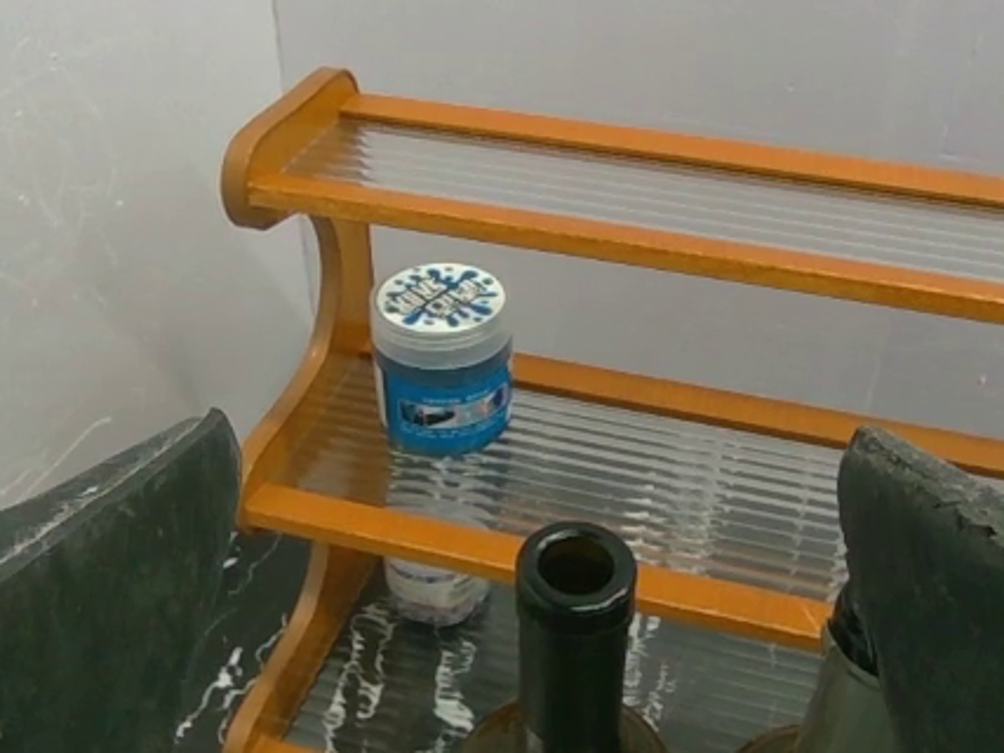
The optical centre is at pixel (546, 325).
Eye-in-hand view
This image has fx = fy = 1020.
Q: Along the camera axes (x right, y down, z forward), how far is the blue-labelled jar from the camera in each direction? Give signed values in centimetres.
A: [-4.6, -1.0, 45.8]
